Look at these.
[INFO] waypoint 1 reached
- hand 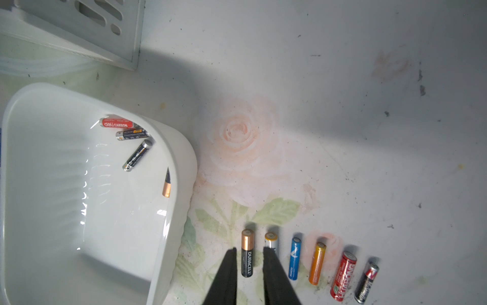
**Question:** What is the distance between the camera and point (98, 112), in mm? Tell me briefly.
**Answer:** About 189 mm.

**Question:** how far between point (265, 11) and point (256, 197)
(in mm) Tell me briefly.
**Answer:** Looks like 175 mm.

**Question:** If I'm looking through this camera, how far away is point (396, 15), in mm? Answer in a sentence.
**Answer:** Point (396, 15) sits about 150 mm away.

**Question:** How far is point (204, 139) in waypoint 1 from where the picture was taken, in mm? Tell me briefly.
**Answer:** Depth: 190 mm.

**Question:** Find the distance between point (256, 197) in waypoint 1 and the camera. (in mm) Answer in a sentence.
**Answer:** It's about 191 mm away.

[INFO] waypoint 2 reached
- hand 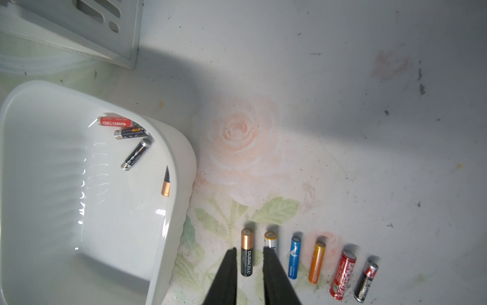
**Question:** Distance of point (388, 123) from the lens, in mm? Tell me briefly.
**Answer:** Close to 162 mm.

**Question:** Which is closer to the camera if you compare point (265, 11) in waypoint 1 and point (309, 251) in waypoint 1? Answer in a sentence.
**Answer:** Point (265, 11) in waypoint 1 sits closer.

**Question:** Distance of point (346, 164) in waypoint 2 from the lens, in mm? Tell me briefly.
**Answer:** Roughly 173 mm from the viewpoint.

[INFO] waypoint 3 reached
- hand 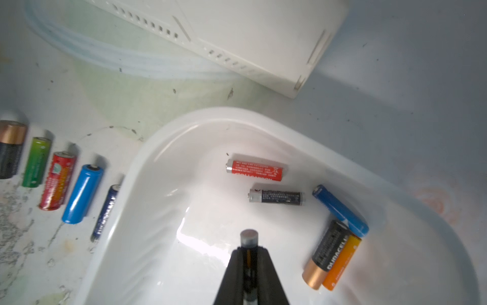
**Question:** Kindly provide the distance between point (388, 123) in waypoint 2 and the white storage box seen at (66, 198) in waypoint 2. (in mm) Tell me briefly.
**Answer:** About 359 mm, straight-line.

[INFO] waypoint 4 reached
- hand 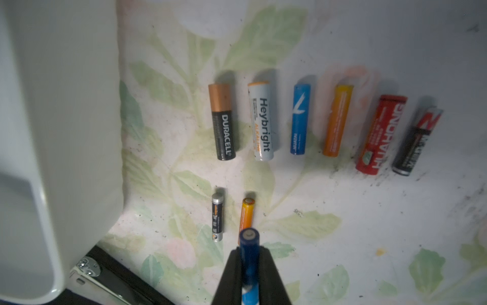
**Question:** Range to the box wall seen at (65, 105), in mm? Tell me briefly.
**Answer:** Somewhere near 85 mm.

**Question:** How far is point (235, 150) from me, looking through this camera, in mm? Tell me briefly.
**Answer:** Roughly 132 mm from the viewpoint.

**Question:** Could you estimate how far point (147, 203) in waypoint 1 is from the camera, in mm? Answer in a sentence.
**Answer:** That's 211 mm.

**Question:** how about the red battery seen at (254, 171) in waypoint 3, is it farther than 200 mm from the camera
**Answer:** no

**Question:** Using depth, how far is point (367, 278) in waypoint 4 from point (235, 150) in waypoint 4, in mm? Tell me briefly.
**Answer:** Best guess: 169 mm.

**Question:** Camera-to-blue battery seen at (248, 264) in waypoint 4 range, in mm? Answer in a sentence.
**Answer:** It's roughly 84 mm from the lens.

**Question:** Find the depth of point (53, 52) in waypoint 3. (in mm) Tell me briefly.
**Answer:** Maybe 155 mm.

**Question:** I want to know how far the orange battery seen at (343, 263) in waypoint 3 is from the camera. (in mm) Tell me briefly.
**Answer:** Around 129 mm.

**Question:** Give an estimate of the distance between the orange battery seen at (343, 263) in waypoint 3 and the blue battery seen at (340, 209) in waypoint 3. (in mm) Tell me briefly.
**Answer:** About 39 mm.

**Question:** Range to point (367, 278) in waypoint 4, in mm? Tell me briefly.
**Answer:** Close to 162 mm.

